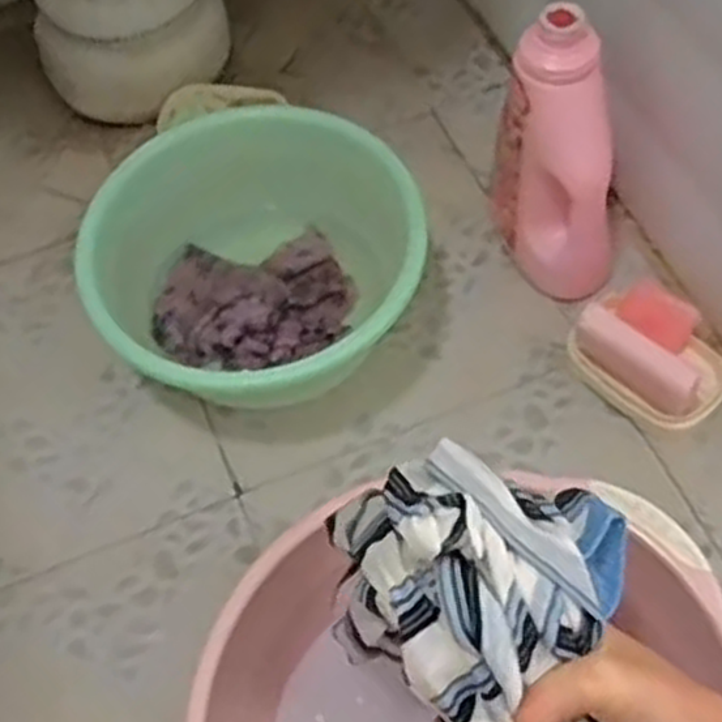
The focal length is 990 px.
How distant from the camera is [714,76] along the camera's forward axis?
2.288ft

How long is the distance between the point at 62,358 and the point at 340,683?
0.37m

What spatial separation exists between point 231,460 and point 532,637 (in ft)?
1.36

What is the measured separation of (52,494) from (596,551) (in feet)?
1.55

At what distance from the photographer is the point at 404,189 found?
30.70 inches

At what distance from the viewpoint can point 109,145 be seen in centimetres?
97.2

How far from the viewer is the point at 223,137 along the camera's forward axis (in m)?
0.82

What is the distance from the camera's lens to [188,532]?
0.75 metres

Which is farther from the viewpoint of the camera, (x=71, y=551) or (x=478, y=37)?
(x=478, y=37)

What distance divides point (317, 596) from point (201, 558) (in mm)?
119

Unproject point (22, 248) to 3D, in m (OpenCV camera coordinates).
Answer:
(-0.311, -0.103, 0.908)

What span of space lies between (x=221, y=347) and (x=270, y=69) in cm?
37.6

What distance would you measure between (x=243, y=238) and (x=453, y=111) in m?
0.26

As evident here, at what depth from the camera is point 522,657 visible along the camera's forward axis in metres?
0.40

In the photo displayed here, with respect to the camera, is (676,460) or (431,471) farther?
(676,460)

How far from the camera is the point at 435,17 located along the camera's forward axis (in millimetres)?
1073

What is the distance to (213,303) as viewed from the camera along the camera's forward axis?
0.83 m

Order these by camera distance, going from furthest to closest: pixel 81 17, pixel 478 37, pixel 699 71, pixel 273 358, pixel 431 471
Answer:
pixel 478 37
pixel 81 17
pixel 273 358
pixel 699 71
pixel 431 471

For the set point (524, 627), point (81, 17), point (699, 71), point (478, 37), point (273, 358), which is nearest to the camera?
point (524, 627)

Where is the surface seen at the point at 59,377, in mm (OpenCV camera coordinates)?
(-252, 14, 824)

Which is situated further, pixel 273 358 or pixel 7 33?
pixel 7 33

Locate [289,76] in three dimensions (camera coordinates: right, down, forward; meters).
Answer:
(-0.075, -0.295, 1.034)

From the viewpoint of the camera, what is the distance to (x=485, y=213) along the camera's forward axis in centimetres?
90.3
